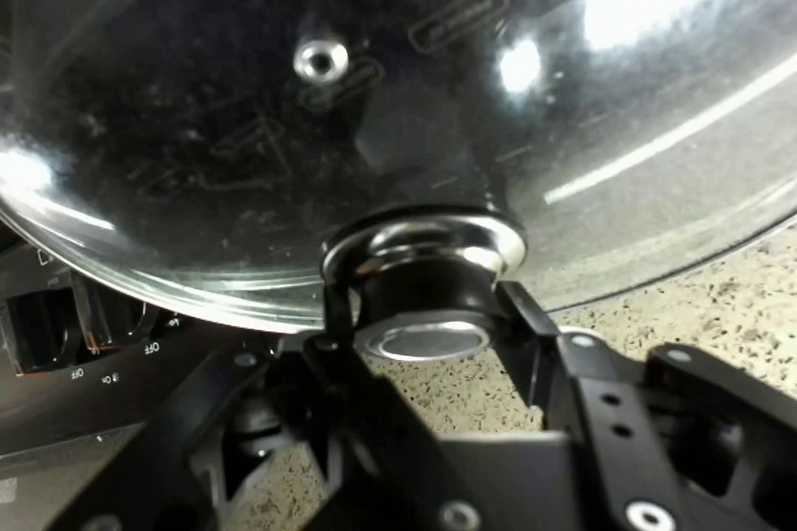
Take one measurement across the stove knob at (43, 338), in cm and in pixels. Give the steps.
Physical size ≈ 5.1 cm
Edges: (33, 291), (50, 371)
Apparent size = √((50 - 33)² + (371 - 291)²) = 82 px
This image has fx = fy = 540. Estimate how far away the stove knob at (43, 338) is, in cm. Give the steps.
Depth = focal length · physical size / apparent size = 540 · 5.1 / 82 = 33.6 cm
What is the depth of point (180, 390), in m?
0.107
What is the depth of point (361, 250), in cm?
15.7
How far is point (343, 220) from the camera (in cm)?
15.9
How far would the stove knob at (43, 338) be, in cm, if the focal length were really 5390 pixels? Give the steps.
Depth = focal length · physical size / apparent size = 5390 · 5.1 / 82 = 335.2 cm
